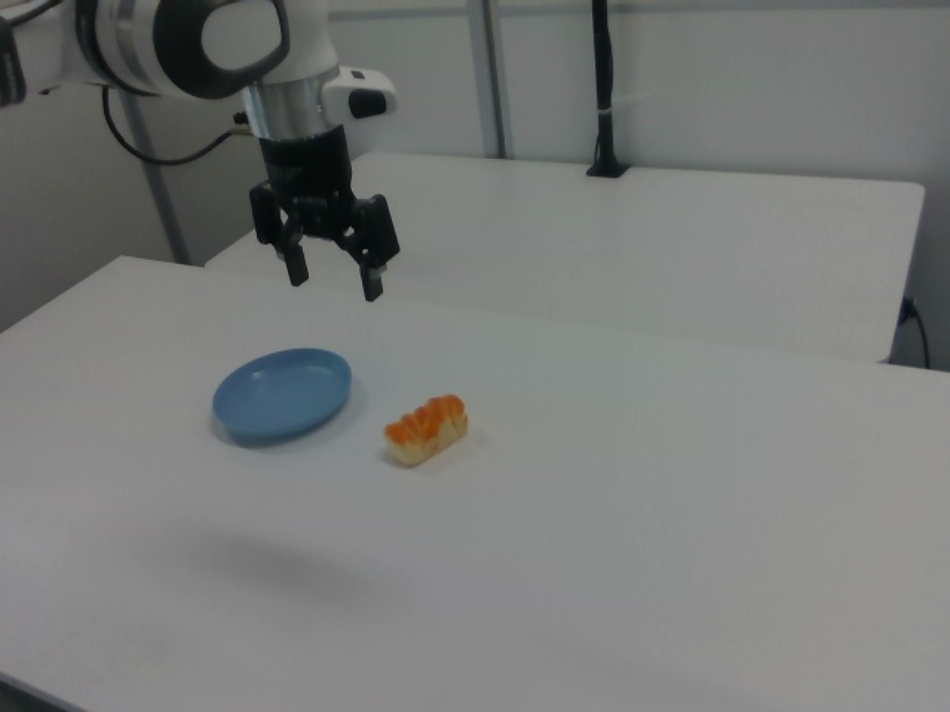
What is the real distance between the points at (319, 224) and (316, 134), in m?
0.09
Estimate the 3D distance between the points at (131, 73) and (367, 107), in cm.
19.2
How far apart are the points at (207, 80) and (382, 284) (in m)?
0.26
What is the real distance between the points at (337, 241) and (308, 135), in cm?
10.1
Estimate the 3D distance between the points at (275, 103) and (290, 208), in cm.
12.4
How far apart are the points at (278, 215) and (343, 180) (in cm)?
10.9
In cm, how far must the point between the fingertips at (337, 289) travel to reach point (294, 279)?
4.6
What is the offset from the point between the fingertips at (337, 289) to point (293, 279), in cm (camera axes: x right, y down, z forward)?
-4.5, -1.1, 0.8
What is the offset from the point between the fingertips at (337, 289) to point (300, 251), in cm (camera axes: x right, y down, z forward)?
-3.8, -3.9, 0.7
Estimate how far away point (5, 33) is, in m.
0.65
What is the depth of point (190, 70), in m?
0.65
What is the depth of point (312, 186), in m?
0.79
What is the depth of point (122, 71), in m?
0.68
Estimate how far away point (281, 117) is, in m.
0.75
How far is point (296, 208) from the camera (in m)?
0.83
